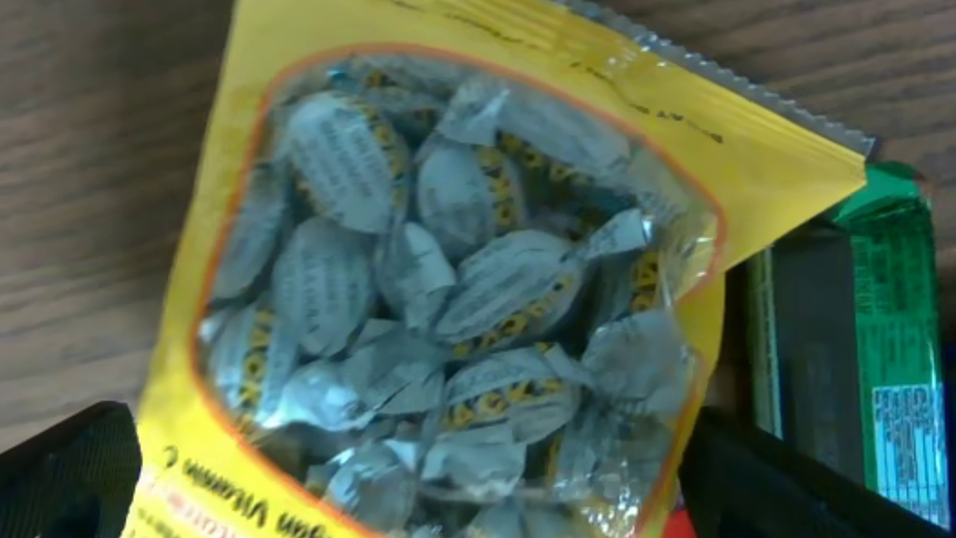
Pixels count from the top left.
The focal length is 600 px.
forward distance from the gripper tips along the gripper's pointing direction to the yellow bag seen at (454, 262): 0.6 inches
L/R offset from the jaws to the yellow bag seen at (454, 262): right 0.4 inches
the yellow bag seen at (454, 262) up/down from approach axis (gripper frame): up 0.9 inches
